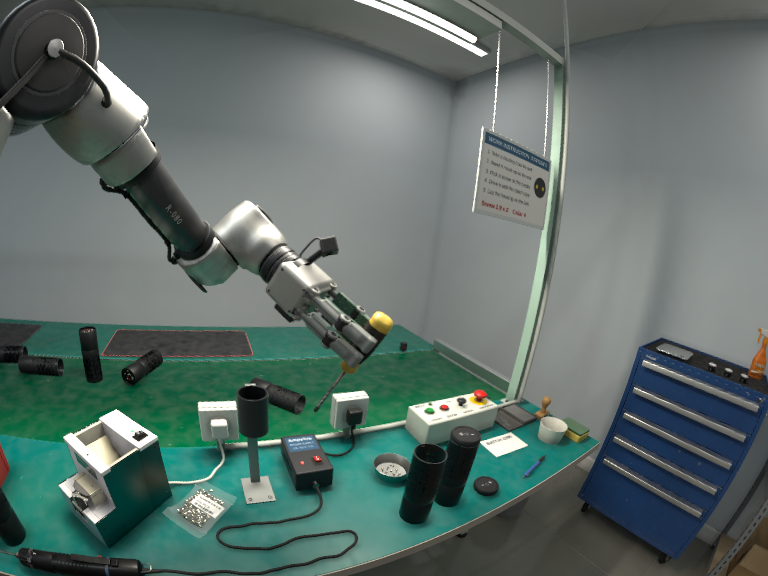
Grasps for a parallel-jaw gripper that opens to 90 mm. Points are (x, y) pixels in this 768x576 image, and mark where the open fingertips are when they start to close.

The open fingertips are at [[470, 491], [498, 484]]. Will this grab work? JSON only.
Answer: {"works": true}

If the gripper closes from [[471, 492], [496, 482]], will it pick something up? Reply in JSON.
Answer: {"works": true}

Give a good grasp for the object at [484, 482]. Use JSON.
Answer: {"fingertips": [[468, 483], [501, 493]]}

